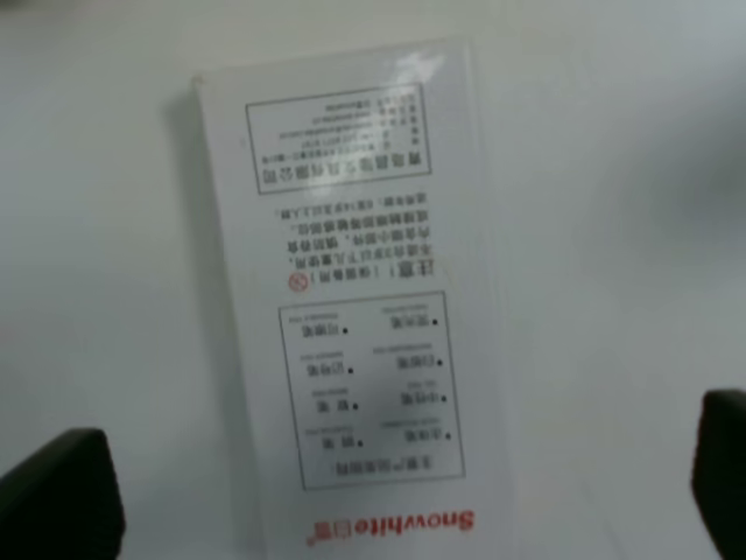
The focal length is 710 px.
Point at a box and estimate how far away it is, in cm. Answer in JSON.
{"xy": [361, 338], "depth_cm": 20.0}
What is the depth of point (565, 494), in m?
0.238
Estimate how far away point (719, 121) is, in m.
0.217
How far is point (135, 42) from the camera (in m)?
0.235
